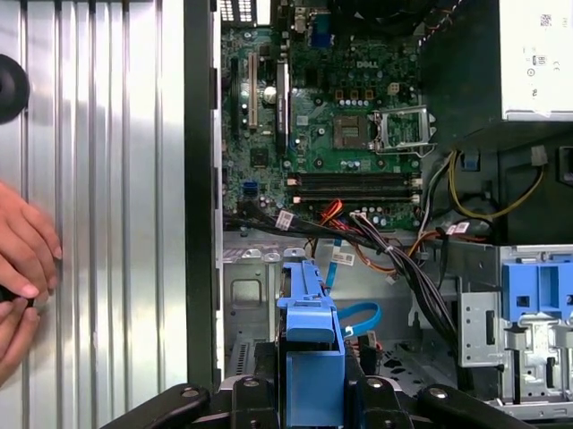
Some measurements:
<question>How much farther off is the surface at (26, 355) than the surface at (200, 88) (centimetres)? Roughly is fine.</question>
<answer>16</answer>
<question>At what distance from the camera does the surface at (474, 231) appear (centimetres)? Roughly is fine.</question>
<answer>38</answer>
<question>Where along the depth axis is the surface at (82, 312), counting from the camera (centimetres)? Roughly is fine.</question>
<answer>42</answer>
